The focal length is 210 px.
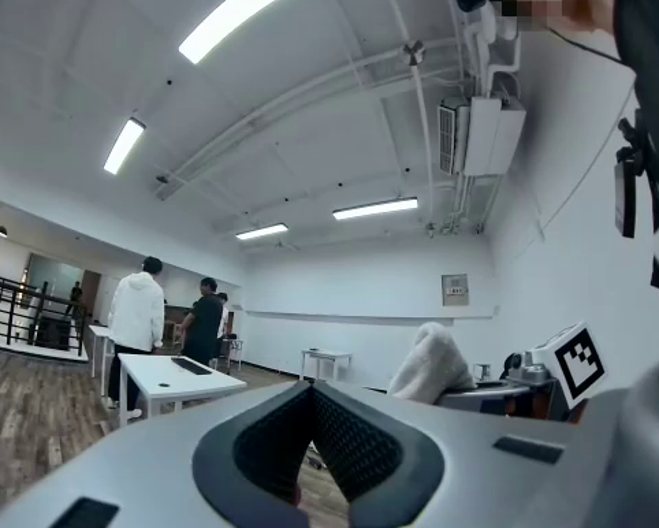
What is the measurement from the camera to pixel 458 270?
356.1 centimetres

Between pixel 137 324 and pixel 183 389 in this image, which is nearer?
pixel 183 389

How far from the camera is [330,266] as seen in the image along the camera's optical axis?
15.293 feet

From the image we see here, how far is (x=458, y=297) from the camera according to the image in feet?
11.24

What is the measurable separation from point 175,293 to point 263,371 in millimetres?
2867

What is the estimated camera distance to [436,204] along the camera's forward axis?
10.929ft

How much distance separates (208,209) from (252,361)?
398.6 cm

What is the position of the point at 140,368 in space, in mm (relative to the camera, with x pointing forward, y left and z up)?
(902, 1201, -648)

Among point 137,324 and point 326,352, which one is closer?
point 137,324

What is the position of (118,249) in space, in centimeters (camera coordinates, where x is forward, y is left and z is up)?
(302.9, 428.8, 41.3)

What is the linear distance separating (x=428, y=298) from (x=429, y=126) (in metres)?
2.78

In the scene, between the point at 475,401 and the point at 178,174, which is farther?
the point at 178,174

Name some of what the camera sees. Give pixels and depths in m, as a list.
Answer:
- cloth (429, 365): 0.159 m

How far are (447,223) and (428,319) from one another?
5.865 ft

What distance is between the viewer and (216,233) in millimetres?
4749

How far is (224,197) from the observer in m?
3.75

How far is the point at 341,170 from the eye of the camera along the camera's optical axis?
3.09m

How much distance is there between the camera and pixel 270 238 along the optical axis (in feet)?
16.52
